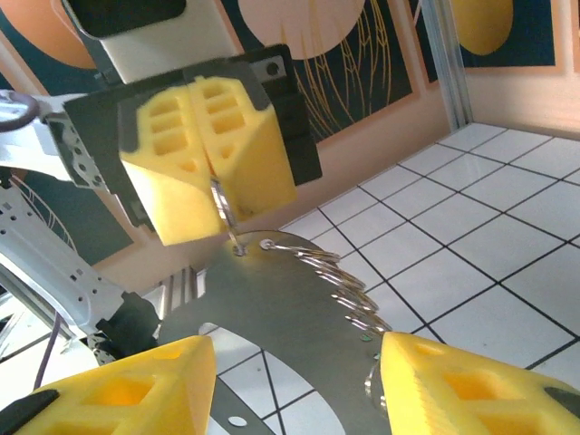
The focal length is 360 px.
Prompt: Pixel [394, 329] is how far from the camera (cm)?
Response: The depth is 43.7cm.

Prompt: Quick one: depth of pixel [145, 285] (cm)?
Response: Pixel [145, 285] sits about 81.1cm away.

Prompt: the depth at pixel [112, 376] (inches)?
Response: It's roughly 2.8in from the lens.

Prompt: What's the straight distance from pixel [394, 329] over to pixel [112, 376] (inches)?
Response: That's roughly 16.3in.

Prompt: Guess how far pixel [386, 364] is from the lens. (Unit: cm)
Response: Maybe 8.9cm.

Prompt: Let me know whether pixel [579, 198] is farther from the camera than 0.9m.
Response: no

